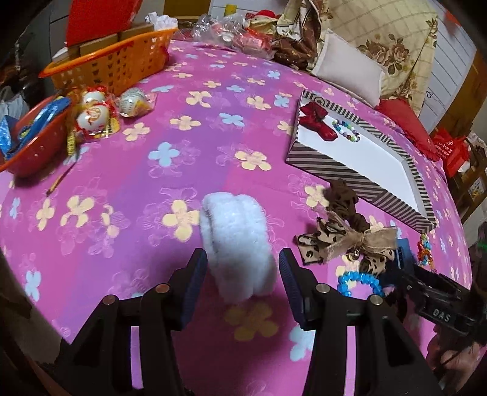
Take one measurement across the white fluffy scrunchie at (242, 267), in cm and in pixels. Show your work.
True span ≈ 8.0 cm
Opposite edges: (225, 192), (249, 297)
Span in pixels = √((249 − 225)² + (297 − 192)²) = 108 px
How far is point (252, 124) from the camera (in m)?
0.271
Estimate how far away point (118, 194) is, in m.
0.165
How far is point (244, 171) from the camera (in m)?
0.215
